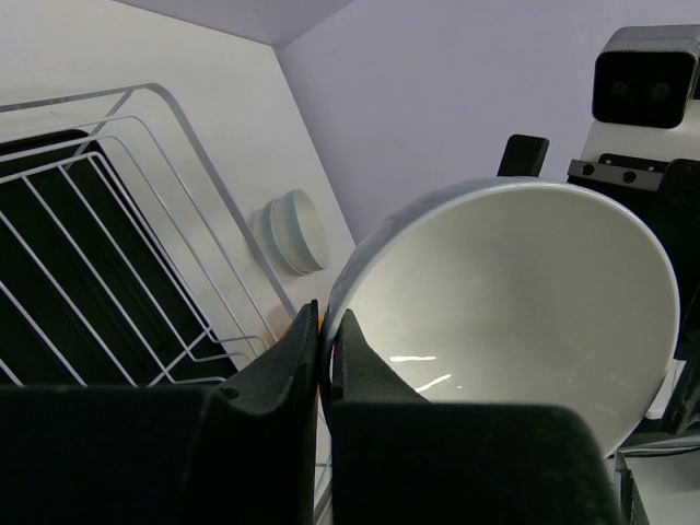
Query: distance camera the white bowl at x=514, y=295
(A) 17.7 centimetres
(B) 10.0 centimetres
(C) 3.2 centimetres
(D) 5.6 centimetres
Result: A
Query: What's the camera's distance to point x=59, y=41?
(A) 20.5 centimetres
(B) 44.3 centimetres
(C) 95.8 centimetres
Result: B
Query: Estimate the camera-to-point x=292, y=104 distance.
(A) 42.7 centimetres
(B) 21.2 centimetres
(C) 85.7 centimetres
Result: C
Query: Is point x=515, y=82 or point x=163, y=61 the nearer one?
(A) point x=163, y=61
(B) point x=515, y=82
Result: A
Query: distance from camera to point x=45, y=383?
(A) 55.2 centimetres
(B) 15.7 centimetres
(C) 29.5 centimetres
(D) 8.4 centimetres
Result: C
